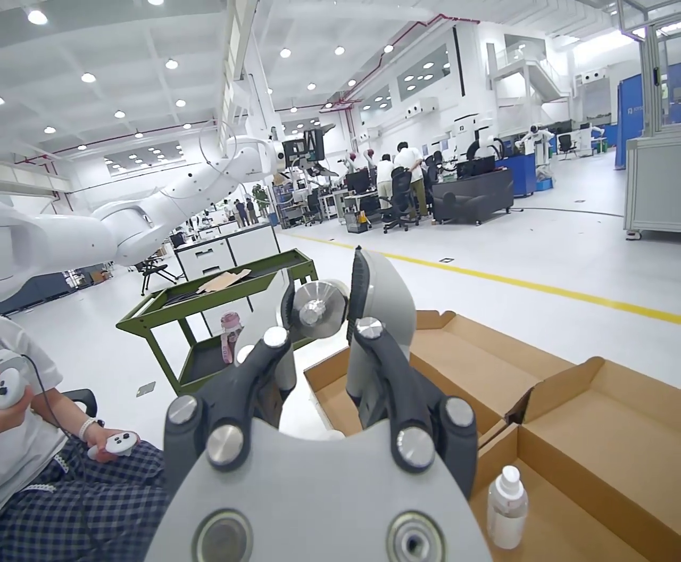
Of the bottle at (x=507, y=506) and pixel (x=473, y=273), the more distant from the viewpoint is pixel (x=473, y=273).
Straight-line distance, pixel (x=268, y=232) to the bottle at (x=507, y=506): 2.0 meters.
The estimated depth of pixel (x=503, y=45) from the camera is 4.7 meters.
